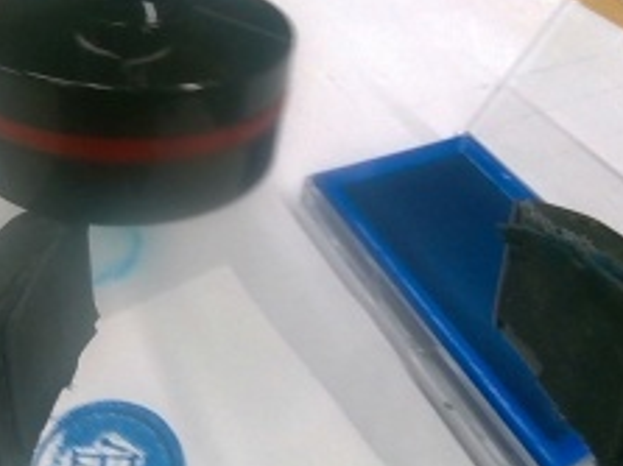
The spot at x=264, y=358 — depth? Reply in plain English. The depth is 203 millimetres.
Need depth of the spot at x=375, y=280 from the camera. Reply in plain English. I'd say 226 millimetres.
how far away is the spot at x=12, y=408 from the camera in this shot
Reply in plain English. Depth: 67 millimetres.
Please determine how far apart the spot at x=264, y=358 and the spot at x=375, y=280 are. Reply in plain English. Estimated: 52 millimetres.
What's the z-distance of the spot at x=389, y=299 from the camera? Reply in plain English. Roughly 223 millimetres.
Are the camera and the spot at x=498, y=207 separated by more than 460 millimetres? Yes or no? No
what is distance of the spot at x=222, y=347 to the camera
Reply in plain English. It's about 203 millimetres away.
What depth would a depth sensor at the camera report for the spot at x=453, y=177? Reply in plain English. 264 millimetres or so.
